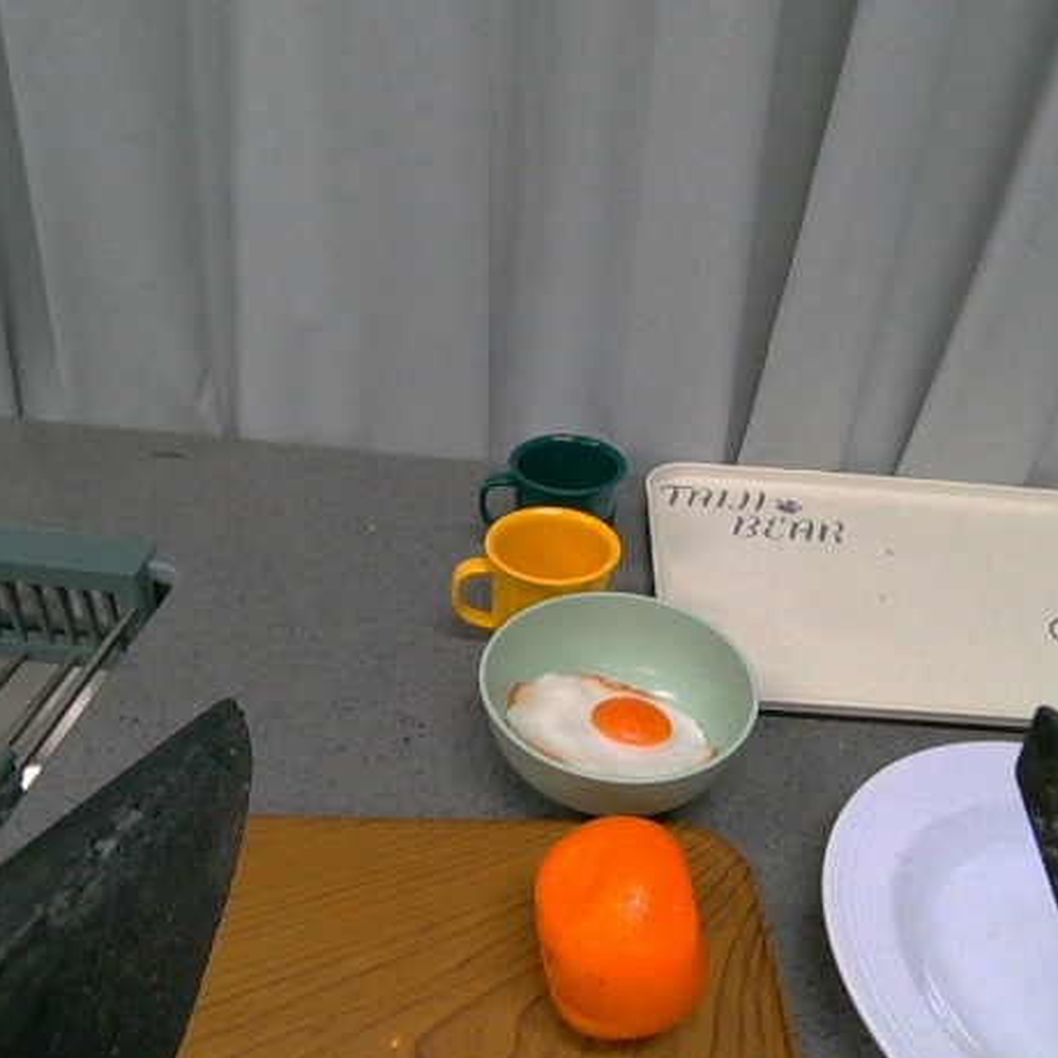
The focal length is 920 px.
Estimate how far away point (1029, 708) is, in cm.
52.3
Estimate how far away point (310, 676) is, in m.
0.512
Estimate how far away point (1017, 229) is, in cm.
59.6
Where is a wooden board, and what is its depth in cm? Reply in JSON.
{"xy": [386, 971], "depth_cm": 35.2}
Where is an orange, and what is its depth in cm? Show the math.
Pixel: (618, 925)
Edges: (603, 818), (634, 1040)
Size in the image = sqrt((634 - 603)**2 + (1040 - 818)**2) = 224 px
Physical size ~ 7.4 cm
Distance from the camera = focal length * physical size / size in the image = 920 * 7.4 / 224 = 30.4 cm
